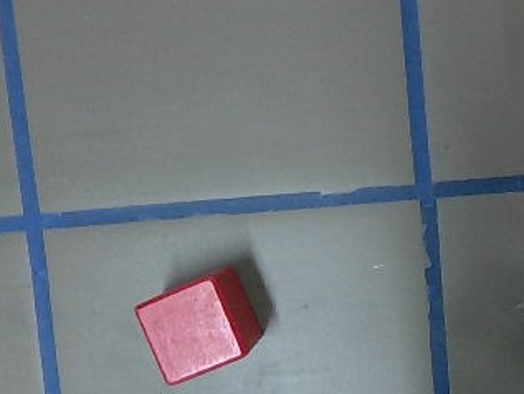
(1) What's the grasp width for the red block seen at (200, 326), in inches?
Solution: 2.4 inches
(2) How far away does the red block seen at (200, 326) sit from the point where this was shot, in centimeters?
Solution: 41.5 centimeters
